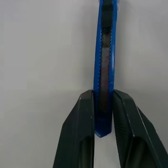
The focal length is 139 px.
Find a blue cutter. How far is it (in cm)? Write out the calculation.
Pixel: (104, 70)
Opposite edges: (94, 68), (114, 69)
Size in pixels = sqrt((114 - 94)^2 + (69 - 68)^2) = 20 px
Physical size ≈ 1.3 cm
Depth = focal length * physical size / size in pixels = 139 * 1.3 / 20 = 9.0 cm
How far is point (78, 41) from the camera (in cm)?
11.8
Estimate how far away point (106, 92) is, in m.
0.093
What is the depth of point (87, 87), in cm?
10.5
